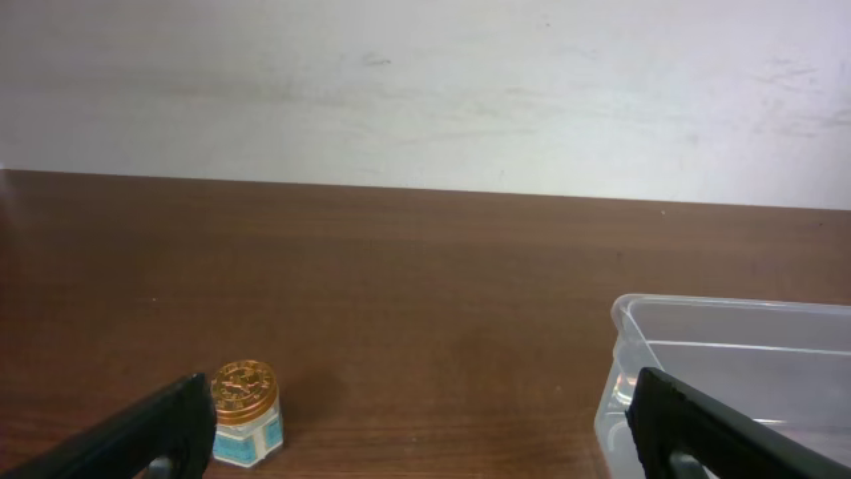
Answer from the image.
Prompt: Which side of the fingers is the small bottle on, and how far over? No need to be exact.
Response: 101 millimetres to the left, more or less.

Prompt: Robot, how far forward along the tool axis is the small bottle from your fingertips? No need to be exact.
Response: About 109 millimetres, forward only.

